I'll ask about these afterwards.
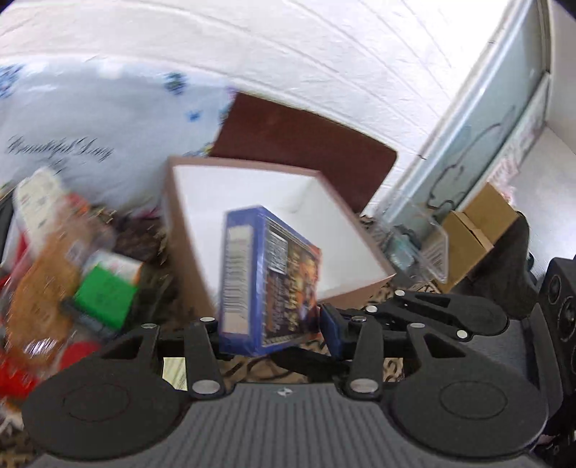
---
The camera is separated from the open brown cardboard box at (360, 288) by 33.8 cm.
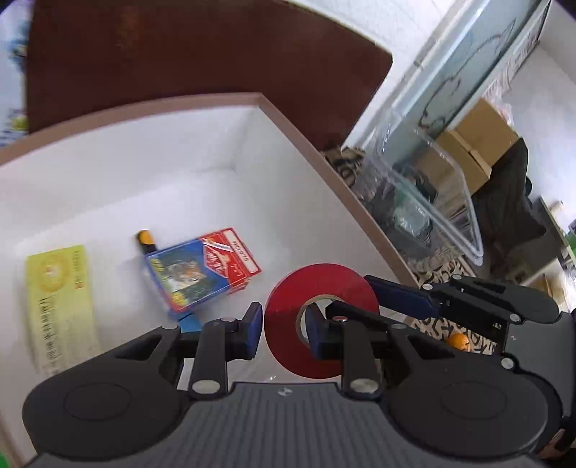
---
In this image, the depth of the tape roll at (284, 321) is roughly 13.3 cm.
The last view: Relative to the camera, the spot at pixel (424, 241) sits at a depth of 39.2 cm.
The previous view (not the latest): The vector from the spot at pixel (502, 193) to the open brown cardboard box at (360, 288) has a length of 161.3 cm.
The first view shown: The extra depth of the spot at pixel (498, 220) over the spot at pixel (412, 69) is 77.2 cm.
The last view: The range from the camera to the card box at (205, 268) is 23.0 cm.
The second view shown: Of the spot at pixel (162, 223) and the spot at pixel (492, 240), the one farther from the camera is the spot at pixel (492, 240).
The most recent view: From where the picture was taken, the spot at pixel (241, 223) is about 30.0 cm away.
